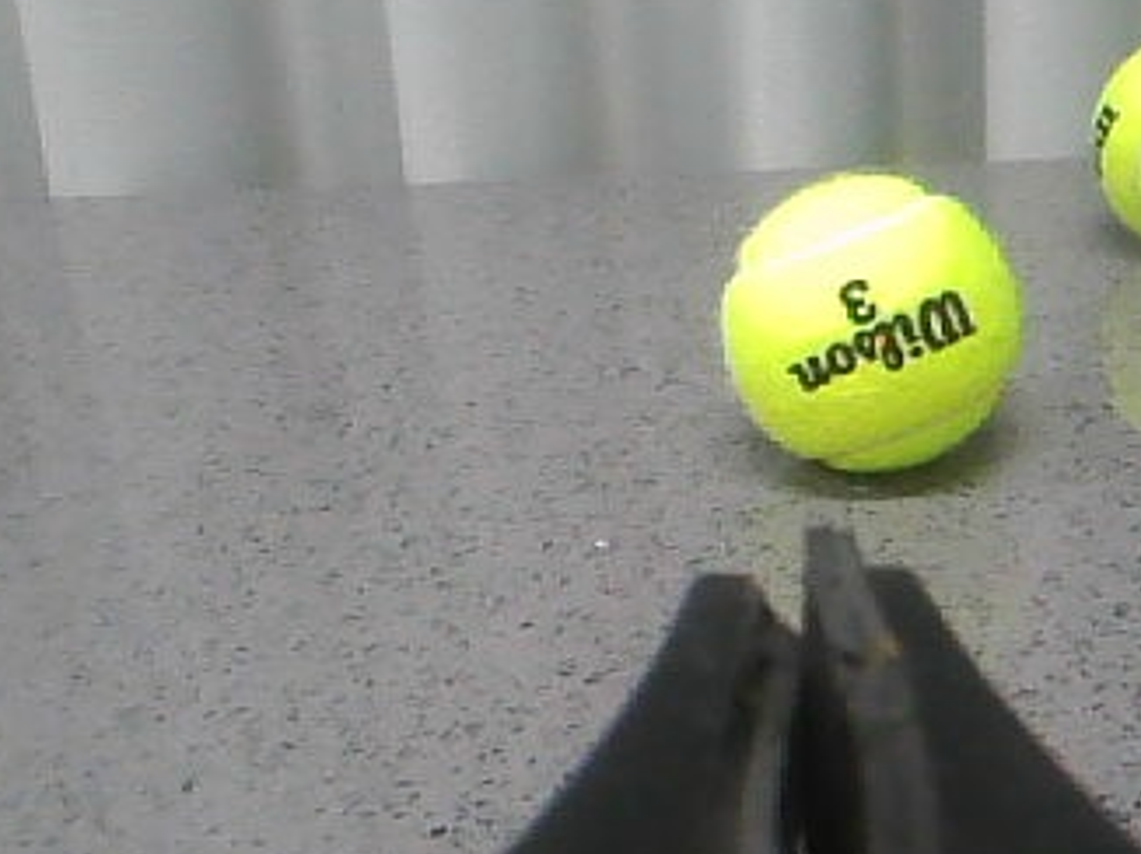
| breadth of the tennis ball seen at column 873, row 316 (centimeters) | 6.6 |
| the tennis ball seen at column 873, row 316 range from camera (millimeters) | 363 |
